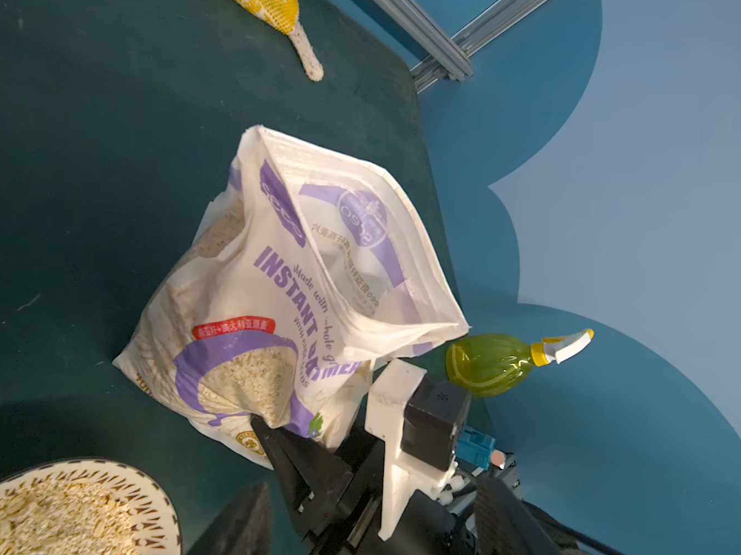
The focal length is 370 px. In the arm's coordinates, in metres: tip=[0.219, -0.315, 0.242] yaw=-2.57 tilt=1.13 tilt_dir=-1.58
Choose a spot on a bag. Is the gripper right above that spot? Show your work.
Bag: at (287, 284)
Going straight down, the gripper lands at: (129, 458)
Offset right in the picture ≈ 0.008 m
Offset up in the picture ≈ 0.066 m
Picture right, in the arm's axes = (cos(yaw), sin(yaw)) = (cos(-2.57), sin(-2.57)) = (-0.841, -0.541)
Picture up, in the arm's axes = (-sin(yaw), cos(yaw)) = (0.541, -0.841)
Move = offset right · picture right + offset up · picture up = 0.008 · (-0.841, -0.541) + 0.066 · (0.541, -0.841) = (0.029, -0.060) m
Target = tip + move = (0.219, -0.315) + (0.029, -0.060) = (0.248, -0.375) m
Length of the move = √(0.029² + (-0.060)²) = 0.067 m
Lined up (within 0.02 m)? 0.067 ≥ 0.02, so no
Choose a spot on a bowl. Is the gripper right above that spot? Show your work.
Bowl: at (121, 478)
Going straight down, the gripper lands at: (129, 458)
Offset right in the picture ≈ -0.001 m
Offset up in the picture ≈ -0.009 m
Picture right, in the arm's axes = (cos(yaw), sin(yaw)) = (cos(-2.57), sin(-2.57)) = (-0.841, -0.541)
Picture up, in the arm's axes = (-sin(yaw), cos(yaw)) = (0.541, -0.841)
Move = offset right · picture right + offset up · picture up = -0.001 · (-0.841, -0.541) + (-0.009) · (0.541, -0.841) = (-0.004, 0.008) m
Target = tip + move = (0.219, -0.315) + (-0.004, 0.008) = (0.215, -0.307) m
Length of the move = √((-0.004)² + 0.008²) = 0.009 m
Lined up (within 0.02 m)? 0.009 < 0.02, so yes
